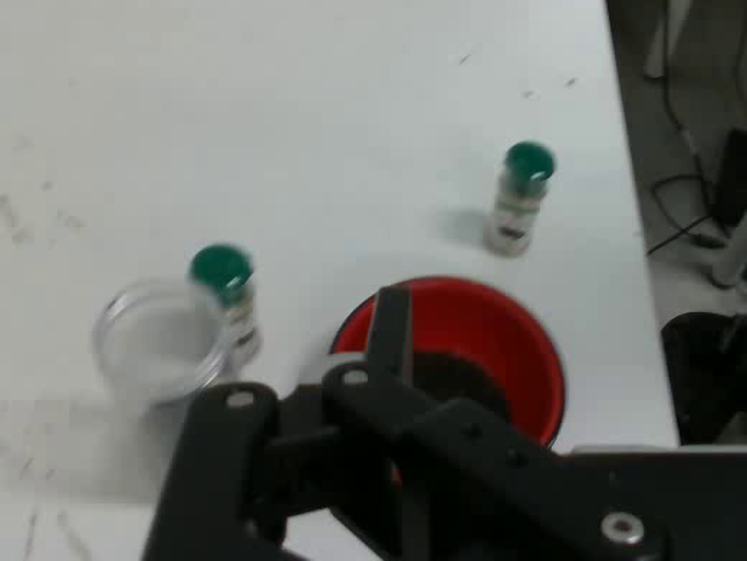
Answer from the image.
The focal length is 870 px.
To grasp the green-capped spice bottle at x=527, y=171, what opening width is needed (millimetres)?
roughly 33 mm
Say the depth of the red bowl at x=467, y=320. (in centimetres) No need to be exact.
roughly 61 cm
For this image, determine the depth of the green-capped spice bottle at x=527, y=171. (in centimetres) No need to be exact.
roughly 62 cm
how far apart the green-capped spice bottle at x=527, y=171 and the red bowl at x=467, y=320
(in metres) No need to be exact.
roughly 0.11 m
